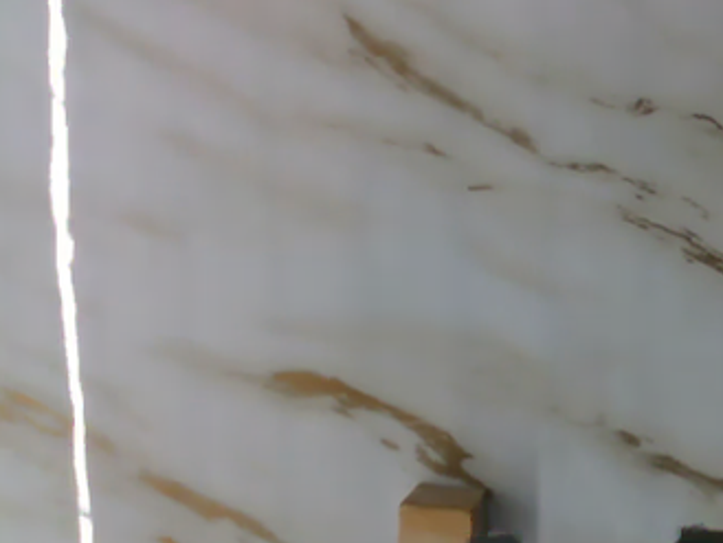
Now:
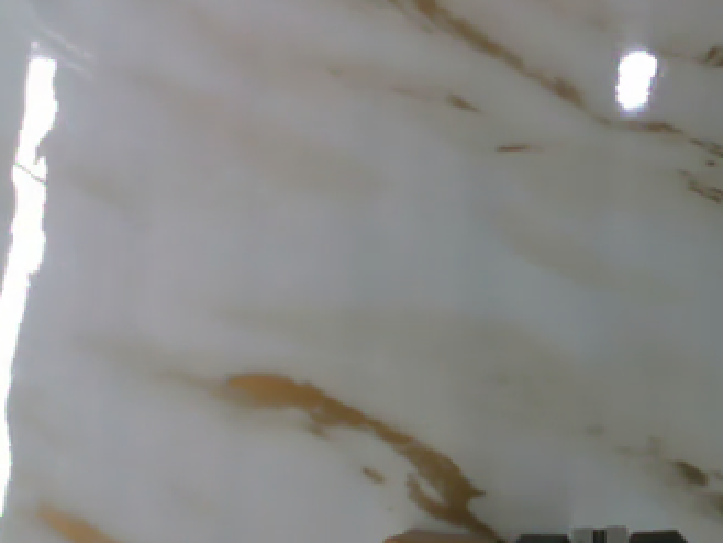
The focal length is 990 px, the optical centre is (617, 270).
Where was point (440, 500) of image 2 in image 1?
[441, 461]
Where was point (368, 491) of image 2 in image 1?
[386, 456]
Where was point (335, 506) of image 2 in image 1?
[362, 468]
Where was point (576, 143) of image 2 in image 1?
[531, 182]
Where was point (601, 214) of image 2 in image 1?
[552, 240]
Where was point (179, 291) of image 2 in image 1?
[224, 308]
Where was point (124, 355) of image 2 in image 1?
[188, 359]
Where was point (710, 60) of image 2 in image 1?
[638, 110]
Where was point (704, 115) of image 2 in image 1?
[633, 157]
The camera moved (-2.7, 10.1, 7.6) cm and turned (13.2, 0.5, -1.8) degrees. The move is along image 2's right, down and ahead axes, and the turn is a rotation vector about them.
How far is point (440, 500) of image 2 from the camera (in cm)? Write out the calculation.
Match in image 1: (441, 461)
Lens distortion: small
Corrected for the turn = (441, 461) rotated by (-13.2, -0.5, 1.8) degrees = (408, 707)
Disparity in y = 707 - 500 = 207 px
Pixels from centre = 707 - 270 = 437 px
Depth = (focal length * move down - pixels from centre * move ahead) / disparity = (990 * 10.1 - 437 * 7.6) / 207 = (9999 - 3321.2) / 207 = 6677.8 / 207 = 32.3 cm
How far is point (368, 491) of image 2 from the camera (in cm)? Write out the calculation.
Match in image 1: (386, 456)
Lens distortion: small
Corrected for the turn = (386, 456) rotated by (-13.2, -0.5, 1.8) degrees = (350, 700)
Disparity in y = 700 - 491 = 209 px
Pixels from centre = 700 - 270 = 430 px
Depth = (focal length * move down - pixels from centre * move ahead) / disparity = (990 * 10.1 - 430 * 7.6) / 209 = (9999 - 3268) / 209 = 6731 / 209 = 32.2 cm
